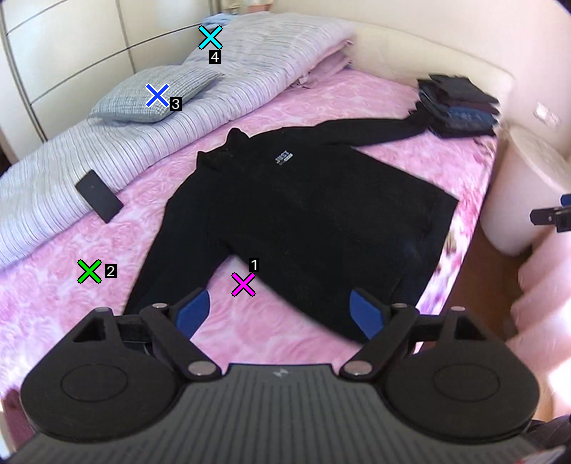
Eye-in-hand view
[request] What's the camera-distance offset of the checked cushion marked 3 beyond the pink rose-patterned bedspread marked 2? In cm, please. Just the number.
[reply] 20.9
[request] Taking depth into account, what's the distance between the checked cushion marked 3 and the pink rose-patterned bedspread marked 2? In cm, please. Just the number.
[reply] 59.0
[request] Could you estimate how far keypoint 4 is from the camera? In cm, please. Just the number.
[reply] 118.2
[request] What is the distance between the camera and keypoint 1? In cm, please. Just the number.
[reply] 49.4
